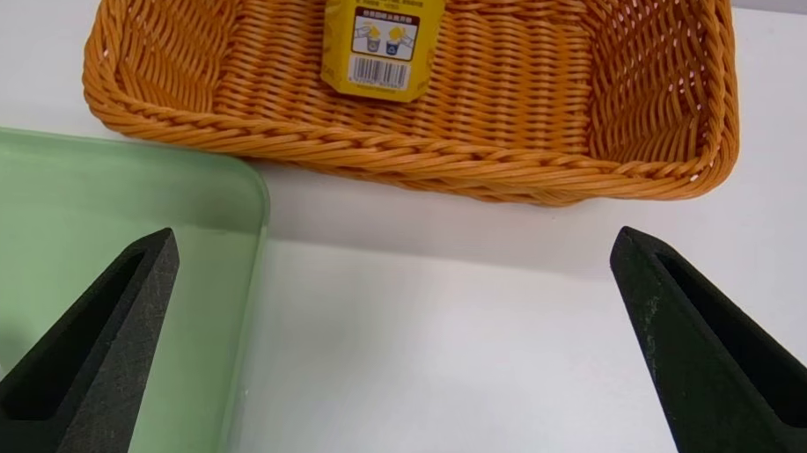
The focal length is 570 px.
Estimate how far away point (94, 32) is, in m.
0.269
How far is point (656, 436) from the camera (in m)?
0.291
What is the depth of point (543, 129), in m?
0.338
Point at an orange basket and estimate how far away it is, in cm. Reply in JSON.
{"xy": [575, 107], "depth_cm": 34.1}
